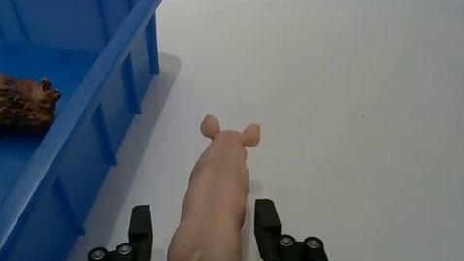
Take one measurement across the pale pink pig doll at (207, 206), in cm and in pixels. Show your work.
Physical span ≈ 2.8 cm
Endpoints: (182, 202), (244, 212)
Span in pixels = √((244 - 182)² + (212 - 202)²) = 63 px
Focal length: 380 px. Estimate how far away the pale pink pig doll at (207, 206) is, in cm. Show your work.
Distance from the camera = focal length × physical span / span in pixels = 380 × 2.8 / 63 = 16.9 cm
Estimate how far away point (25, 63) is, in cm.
30.7
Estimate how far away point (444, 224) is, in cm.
21.0
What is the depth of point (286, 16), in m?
0.366
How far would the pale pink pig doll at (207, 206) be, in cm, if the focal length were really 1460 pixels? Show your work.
Distance from the camera = focal length × physical span / span in pixels = 1460 × 2.8 / 63 = 64.9 cm
